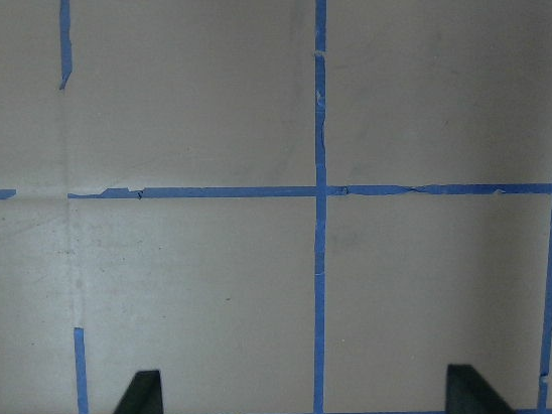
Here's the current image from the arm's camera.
Estimate the camera's range to the point at <468, 87>.
[a] 66 cm
[b] 46 cm
[b] 46 cm
Is the point at <37, 399> in excess of 100 cm from the lens?
[a] No
[b] Yes
[a] No
So how far away from us is the point at <362, 88> in this picture?
[a] 106 cm
[b] 46 cm
[c] 70 cm
[b] 46 cm
Q: distance between the point at <32, 358> and the point at <468, 87>?
[a] 81 cm
[b] 33 cm
[c] 52 cm
[c] 52 cm
The point at <32, 358> is how far from the camera?
[a] 28 cm
[b] 47 cm
[b] 47 cm
Checking: how far is the point at <282, 135> from my camera right now?
[a] 25 cm
[b] 46 cm
[b] 46 cm
Check whether the distance from the camera to the point at <103, 44> is below 20 cm.
[a] Yes
[b] No
[b] No
Say the depth of the point at <443, 40>.
[a] 45 cm
[b] 30 cm
[c] 68 cm
[d] 20 cm
[a] 45 cm
